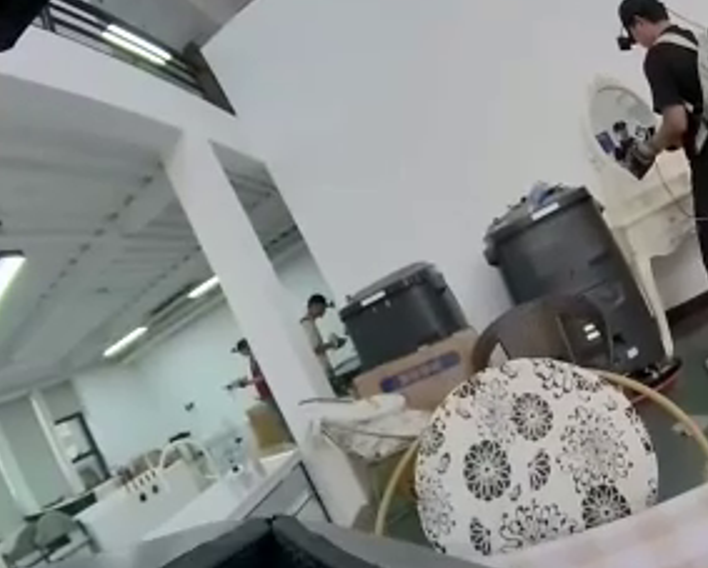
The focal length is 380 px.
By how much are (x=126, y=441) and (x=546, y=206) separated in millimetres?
5572

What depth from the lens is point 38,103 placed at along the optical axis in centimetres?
113.4

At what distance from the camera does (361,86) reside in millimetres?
2522

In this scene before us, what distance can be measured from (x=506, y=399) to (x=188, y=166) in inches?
76.76

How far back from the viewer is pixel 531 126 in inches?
88.82

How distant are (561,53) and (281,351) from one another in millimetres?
2471

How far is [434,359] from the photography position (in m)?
1.64

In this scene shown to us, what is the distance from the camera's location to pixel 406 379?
166.0 cm

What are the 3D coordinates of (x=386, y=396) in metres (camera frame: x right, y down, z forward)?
(0.130, 0.416, 1.386)

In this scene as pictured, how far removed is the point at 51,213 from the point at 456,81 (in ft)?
9.20

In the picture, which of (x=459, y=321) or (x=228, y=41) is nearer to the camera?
(x=459, y=321)

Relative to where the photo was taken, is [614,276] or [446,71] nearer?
[614,276]

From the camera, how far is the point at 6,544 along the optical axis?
270.6 centimetres

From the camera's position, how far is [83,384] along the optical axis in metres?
4.32

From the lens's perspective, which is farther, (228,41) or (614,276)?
(228,41)

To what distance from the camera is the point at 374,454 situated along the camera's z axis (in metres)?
1.17

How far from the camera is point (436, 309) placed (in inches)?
71.96

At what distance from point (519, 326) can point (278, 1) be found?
2901 mm

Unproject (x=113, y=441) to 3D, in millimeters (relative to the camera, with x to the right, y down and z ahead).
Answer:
(-3334, 2204, 4296)

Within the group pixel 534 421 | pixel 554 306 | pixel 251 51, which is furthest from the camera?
pixel 251 51

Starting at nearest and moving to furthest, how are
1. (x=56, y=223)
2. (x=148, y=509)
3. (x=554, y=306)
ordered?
(x=554, y=306) → (x=56, y=223) → (x=148, y=509)

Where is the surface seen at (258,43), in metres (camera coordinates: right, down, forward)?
(-0.663, -1.921, 2.721)

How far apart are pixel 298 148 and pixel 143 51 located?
4.611 ft
